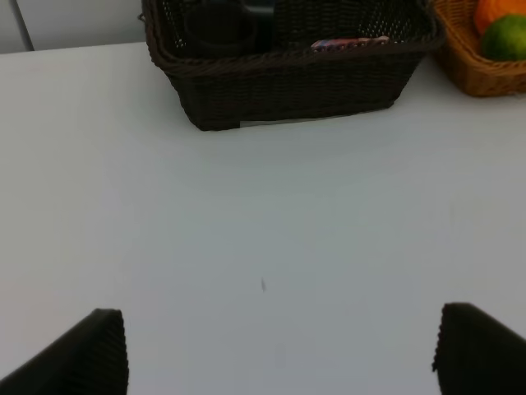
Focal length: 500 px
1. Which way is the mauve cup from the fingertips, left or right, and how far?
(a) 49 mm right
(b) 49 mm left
(b) 49 mm left
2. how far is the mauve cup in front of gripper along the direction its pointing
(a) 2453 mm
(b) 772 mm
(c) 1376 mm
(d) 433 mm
(d) 433 mm
